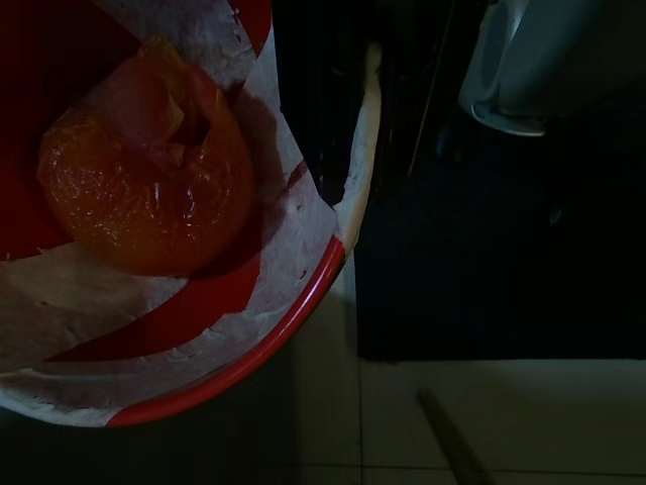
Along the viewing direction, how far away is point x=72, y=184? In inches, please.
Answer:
Maybe 5.8 in.
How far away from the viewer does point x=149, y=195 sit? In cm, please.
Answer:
Roughly 14.5 cm.
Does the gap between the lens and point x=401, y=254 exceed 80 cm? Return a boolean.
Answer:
False
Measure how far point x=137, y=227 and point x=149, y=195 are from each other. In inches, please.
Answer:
Straight line: 0.5 in.
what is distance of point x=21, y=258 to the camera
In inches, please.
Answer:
The camera is 6.5 in from point x=21, y=258.
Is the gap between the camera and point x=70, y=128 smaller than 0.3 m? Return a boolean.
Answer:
True
